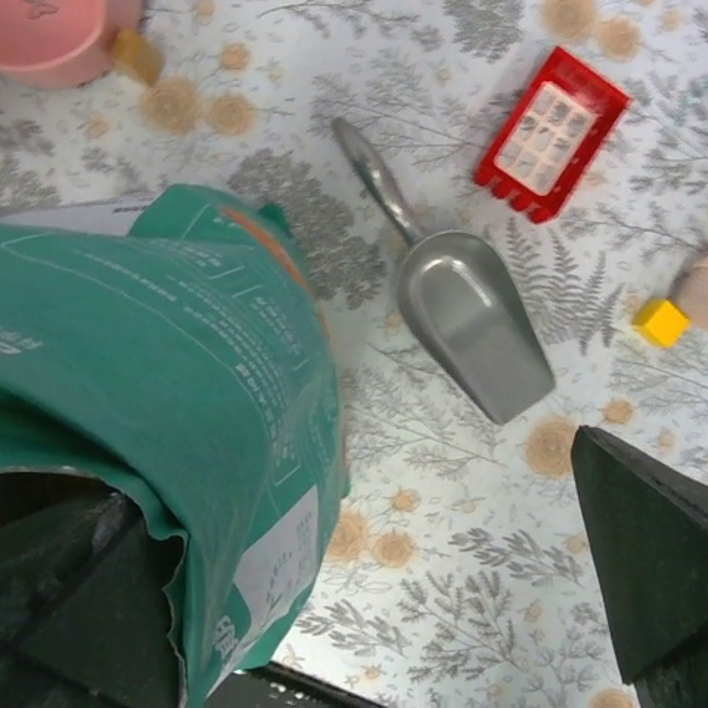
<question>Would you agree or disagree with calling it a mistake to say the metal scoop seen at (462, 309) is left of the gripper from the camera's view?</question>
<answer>agree</answer>
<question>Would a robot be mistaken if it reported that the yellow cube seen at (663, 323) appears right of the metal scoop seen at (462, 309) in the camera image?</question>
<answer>no</answer>
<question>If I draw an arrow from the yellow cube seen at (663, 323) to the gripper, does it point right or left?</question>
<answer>left</answer>
